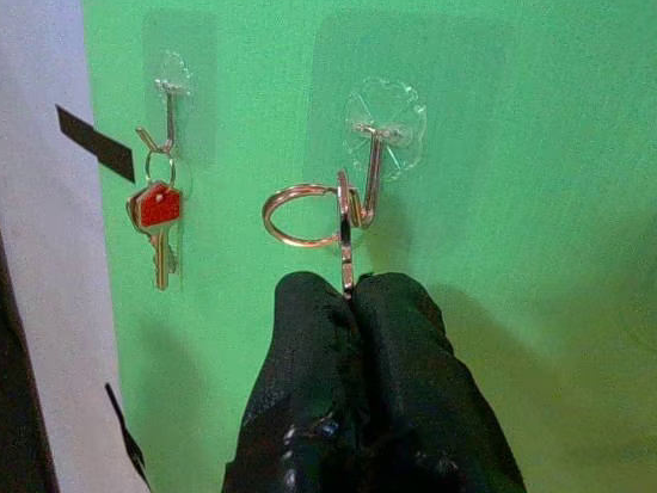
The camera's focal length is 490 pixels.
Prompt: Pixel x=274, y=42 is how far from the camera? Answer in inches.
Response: roughly 5.6 in

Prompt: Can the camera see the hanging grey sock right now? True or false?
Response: false

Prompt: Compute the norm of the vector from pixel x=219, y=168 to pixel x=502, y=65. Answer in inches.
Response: roughly 4.3 in

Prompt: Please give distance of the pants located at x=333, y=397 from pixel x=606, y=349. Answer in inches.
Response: not in view

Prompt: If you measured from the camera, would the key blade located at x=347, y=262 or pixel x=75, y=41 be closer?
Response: the key blade located at x=347, y=262

